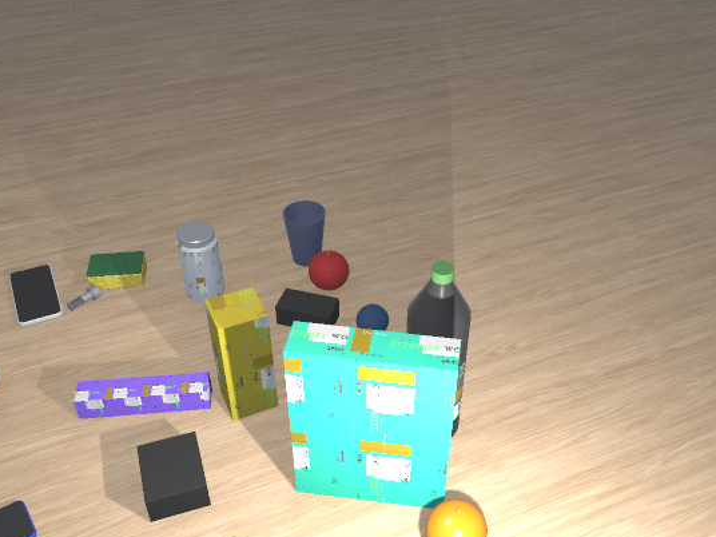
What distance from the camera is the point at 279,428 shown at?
122.6cm

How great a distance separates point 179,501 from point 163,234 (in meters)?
0.659

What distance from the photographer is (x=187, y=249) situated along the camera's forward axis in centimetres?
137.5

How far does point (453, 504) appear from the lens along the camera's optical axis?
3.372 ft

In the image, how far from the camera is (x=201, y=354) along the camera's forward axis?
1.350 m

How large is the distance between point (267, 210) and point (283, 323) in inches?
13.94

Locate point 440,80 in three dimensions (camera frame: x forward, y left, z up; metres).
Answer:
(2.136, -0.222, 0.506)

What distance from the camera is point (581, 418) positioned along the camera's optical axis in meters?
1.228

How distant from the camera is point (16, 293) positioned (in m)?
1.464

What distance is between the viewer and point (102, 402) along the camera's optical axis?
4.026 feet

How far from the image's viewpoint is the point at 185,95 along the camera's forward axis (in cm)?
206.4

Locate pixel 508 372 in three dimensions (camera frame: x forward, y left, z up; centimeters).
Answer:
(130.8, -25.1, -17.3)

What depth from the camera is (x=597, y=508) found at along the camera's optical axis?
1.101 m

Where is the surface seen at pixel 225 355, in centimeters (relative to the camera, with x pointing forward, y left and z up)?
(114.8, 18.9, -12.5)
